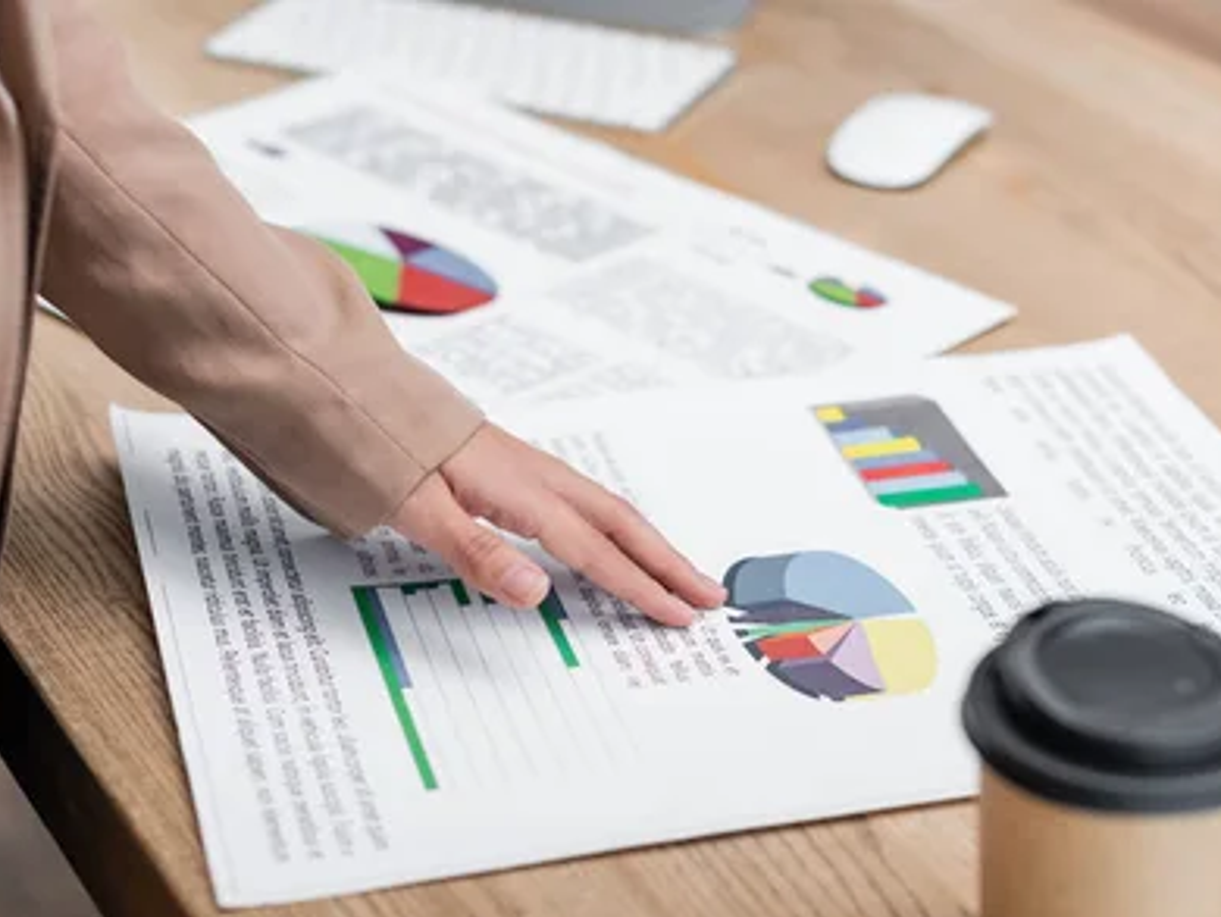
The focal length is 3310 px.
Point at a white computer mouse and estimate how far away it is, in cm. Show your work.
Location: (903, 139)
Edges: (828, 161), (990, 114)
Span in pixels = sqrt((990 - 828)^2 + (161 - 114)^2) = 169 px
True span: about 7.9 cm
Distance from the camera = focal length * true span / span in pixels = 3310 * 7.9 / 169 = 154.7 cm
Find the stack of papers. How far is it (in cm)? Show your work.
Location: (565, 251)
Edges: (195, 126), (1003, 320)
Span in pixels = sqrt((1003 - 195)^2 + (320 - 126)^2) = 831 px
True span: about 36.8 cm
Distance from the camera = focal length * true span / span in pixels = 3310 * 36.8 / 831 = 146.6 cm
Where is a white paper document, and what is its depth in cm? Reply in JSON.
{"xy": [765, 680], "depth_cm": 115.2}
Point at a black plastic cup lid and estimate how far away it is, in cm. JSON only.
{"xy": [1125, 712], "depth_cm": 94.2}
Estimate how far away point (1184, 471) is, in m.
1.286
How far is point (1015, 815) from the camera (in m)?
0.961
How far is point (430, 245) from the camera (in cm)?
146.9
